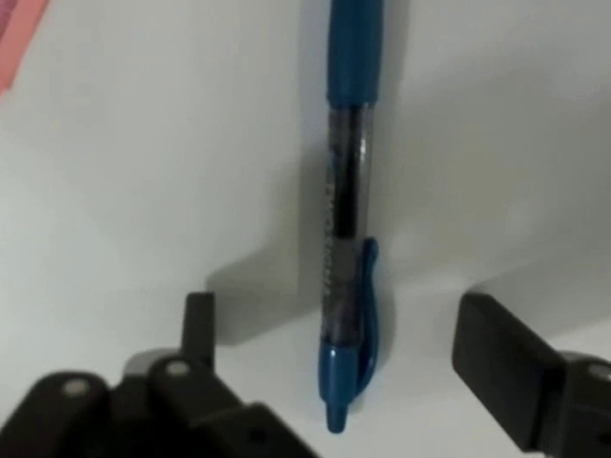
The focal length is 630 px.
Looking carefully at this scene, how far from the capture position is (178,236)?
0.506 ft

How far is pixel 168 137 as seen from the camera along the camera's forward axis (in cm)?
14.6

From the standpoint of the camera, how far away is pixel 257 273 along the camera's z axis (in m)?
0.16

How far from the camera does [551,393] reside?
0.395 ft

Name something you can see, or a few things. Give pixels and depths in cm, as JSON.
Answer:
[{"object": "white bench", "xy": [93, 194], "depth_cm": 14.9}, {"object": "pen", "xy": [350, 168], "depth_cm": 14.5}]

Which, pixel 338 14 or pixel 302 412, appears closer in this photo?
pixel 338 14

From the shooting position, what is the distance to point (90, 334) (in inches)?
6.34

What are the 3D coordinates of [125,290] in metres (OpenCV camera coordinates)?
(-0.047, 0.016, 0.158)

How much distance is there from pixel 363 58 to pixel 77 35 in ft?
0.21

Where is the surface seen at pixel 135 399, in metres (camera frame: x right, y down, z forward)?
(-0.032, 0.032, 0.116)

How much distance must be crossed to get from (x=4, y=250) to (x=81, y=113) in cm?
4.2

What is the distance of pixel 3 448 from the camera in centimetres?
9.1

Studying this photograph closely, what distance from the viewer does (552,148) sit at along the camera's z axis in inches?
6.03

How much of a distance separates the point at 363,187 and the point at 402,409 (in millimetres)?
64

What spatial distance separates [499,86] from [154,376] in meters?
0.10

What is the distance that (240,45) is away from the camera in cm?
14.1

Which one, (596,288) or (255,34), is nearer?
(255,34)

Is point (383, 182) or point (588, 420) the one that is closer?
point (588, 420)
